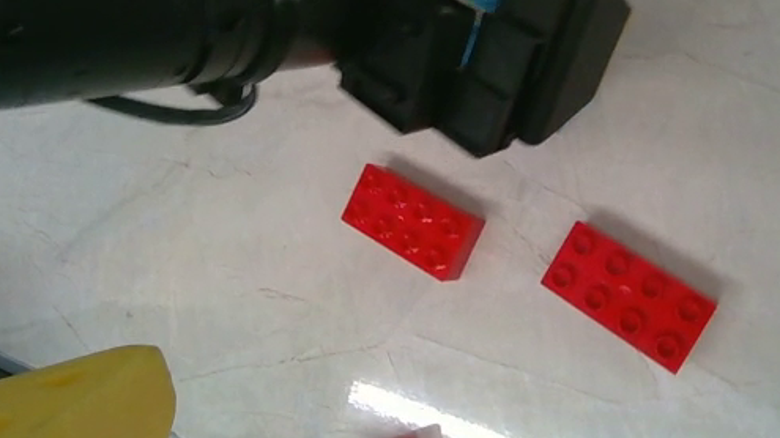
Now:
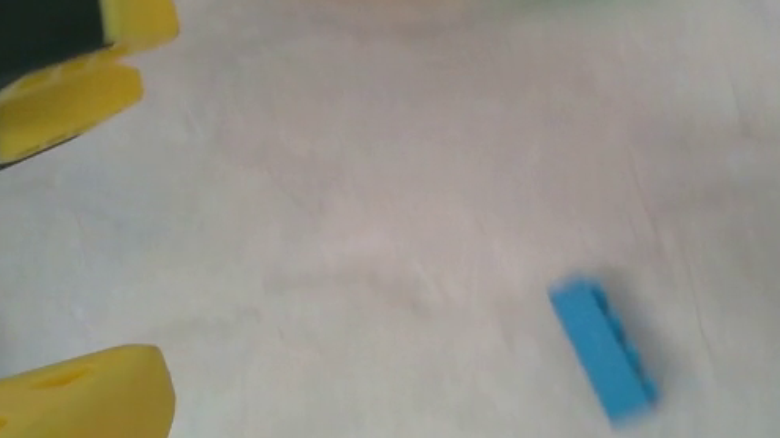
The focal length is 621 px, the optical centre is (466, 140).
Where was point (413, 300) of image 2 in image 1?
[318, 101]
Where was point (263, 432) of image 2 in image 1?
[221, 261]
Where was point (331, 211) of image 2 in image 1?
hidden
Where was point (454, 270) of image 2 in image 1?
hidden
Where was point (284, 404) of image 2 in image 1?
[231, 232]
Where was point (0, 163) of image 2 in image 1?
out of view
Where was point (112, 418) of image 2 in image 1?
on the gripper
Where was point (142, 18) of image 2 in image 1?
out of view
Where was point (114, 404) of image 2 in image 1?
on the gripper
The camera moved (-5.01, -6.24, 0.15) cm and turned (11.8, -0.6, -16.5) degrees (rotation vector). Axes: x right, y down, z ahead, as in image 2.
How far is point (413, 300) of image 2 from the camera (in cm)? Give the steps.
Match in image 1: (318, 101)
Lens distortion: small
Corrected for the turn = (318, 101) rotated by (-11.8, 0.6, 16.5) degrees = (323, 188)
Shift in y = 188 − 300 = -112 px
Pixels from centre = 188 − 140 = 48 px
Depth = (focal length × move down − pixels from centre × move ahead) ÷ shift = (621 × (-6.24) − 48 × 0.15) ÷ (-112) = (-3875.04 − 7.2) ÷ (-112) = -3882.24 ÷ (-112) = 34.7 cm
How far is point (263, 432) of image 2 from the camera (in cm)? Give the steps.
Match in image 1: (221, 261)
Lens distortion: small
Corrected for the turn = (221, 261) rotated by (-11.8, 0.6, 16.5) degrees = (172, 319)
Shift in y = 319 − 432 = -113 px
Pixels from centre = 319 − 140 = 179 px
Depth = (focal length × move down − pixels from centre × move ahead) ÷ shift = (621 × (-6.24) − 179 × 0.15) ÷ (-113) = (-3875.04 − 26.85) ÷ (-113) = -3901.89 ÷ (-113) = 34.5 cm
